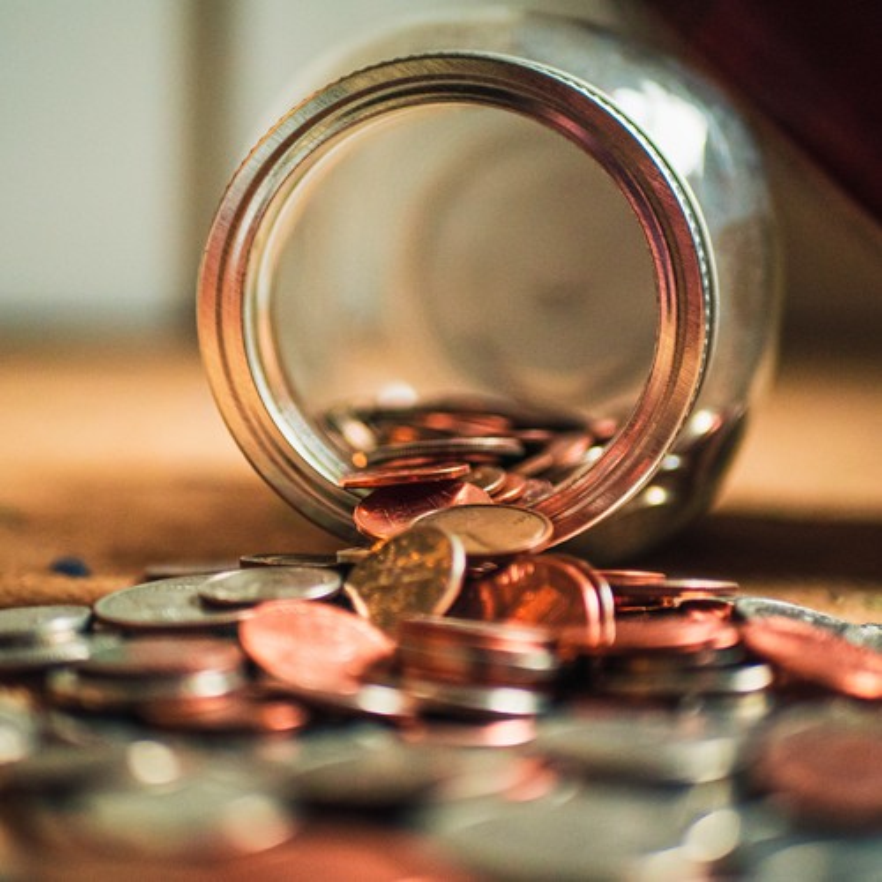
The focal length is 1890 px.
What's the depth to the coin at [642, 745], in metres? It's roughly 0.210 m from the lens.
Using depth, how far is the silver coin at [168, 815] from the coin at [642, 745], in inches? Around 2.1 in.
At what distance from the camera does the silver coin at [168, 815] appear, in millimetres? The silver coin at [168, 815] sits about 195 mm away.
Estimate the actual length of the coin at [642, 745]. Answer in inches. Best guess, 0.9 in.
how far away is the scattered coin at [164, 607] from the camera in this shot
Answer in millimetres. That's 249 mm.
